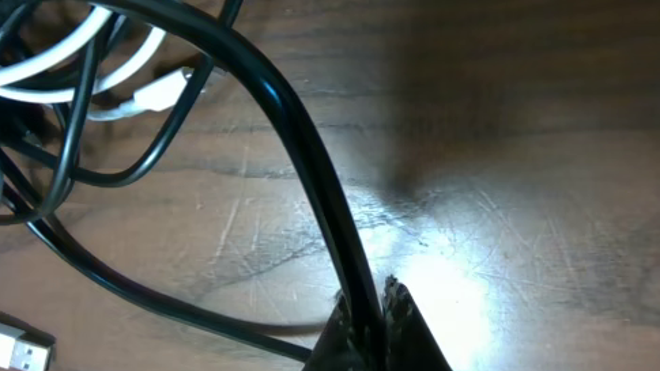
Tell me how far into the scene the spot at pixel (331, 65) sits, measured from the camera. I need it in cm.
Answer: 11.4
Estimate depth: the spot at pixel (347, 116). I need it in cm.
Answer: 11.8
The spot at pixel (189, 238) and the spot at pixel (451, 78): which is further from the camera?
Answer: spot at pixel (189, 238)
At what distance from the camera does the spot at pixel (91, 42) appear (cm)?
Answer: 11.7
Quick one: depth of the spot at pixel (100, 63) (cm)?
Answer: 12.3
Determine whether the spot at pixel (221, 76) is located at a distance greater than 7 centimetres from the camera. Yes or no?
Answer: Yes.
